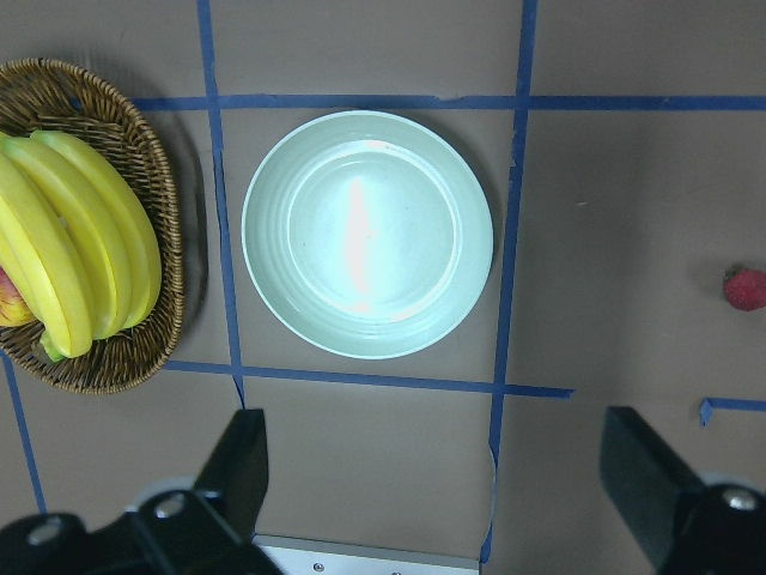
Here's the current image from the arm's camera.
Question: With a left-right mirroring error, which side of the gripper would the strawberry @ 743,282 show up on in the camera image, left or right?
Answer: left

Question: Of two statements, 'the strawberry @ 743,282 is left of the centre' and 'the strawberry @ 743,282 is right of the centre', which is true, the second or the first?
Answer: the second

